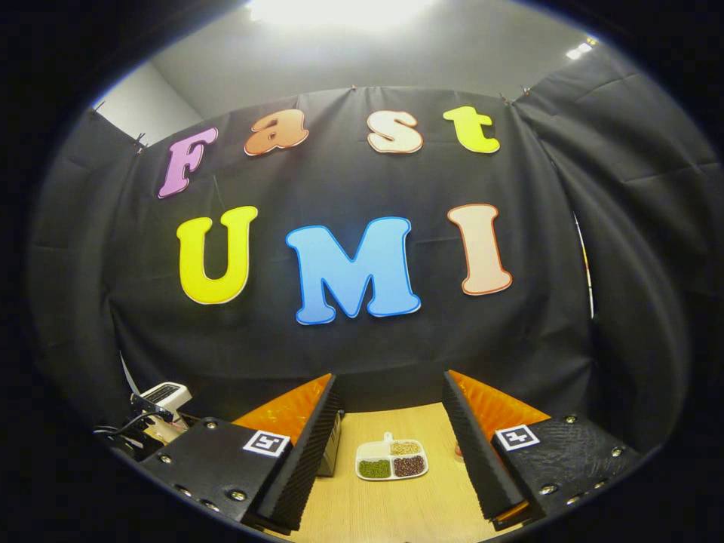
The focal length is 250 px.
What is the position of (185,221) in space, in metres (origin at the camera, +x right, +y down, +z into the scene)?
(-0.595, -0.191, 0.628)

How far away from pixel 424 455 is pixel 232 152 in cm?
112.2

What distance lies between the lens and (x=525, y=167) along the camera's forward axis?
0.631 metres

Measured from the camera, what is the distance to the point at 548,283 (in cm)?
60.9

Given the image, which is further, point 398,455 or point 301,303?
point 301,303

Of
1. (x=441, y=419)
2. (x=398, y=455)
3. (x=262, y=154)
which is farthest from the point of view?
(x=262, y=154)

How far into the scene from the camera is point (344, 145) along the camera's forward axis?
0.651 meters

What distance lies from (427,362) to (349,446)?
348 mm

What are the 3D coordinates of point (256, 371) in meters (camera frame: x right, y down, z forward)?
(-0.326, 0.337, 0.623)

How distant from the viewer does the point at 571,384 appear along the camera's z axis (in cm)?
54.4

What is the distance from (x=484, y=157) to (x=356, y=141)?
1.406 ft

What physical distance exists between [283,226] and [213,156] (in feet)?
1.497

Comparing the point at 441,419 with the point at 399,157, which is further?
the point at 399,157

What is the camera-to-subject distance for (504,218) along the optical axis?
2.078 feet

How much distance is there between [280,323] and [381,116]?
82.1 cm

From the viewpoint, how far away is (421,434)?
464 millimetres

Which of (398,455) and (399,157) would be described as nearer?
(398,455)

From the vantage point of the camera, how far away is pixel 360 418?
581 millimetres

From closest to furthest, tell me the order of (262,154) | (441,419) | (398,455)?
1. (398,455)
2. (441,419)
3. (262,154)

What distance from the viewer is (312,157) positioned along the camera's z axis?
64.6 centimetres

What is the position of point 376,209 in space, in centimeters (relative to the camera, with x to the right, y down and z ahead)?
(3.8, -19.3, 63.9)

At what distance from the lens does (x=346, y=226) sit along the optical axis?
2.084 ft

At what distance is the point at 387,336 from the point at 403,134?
0.711 m
